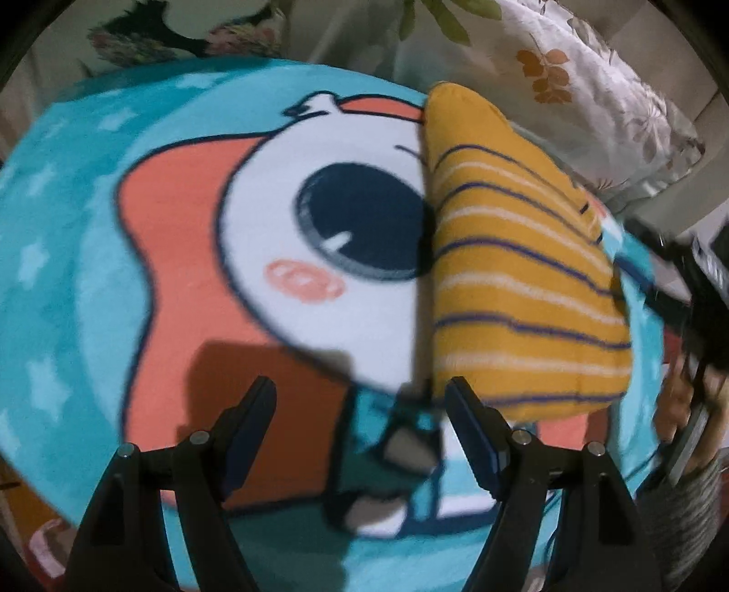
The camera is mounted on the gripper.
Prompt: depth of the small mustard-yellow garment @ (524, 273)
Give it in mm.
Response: About 146 mm.

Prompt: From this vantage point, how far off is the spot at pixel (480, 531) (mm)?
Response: About 145 mm.

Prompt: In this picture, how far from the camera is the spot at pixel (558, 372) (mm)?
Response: About 140 mm.

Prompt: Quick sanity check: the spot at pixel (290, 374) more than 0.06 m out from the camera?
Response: Yes.

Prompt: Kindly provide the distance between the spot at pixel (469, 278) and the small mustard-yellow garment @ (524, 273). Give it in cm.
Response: About 3.7 cm.

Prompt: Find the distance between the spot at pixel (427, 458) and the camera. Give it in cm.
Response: About 15.4 cm.

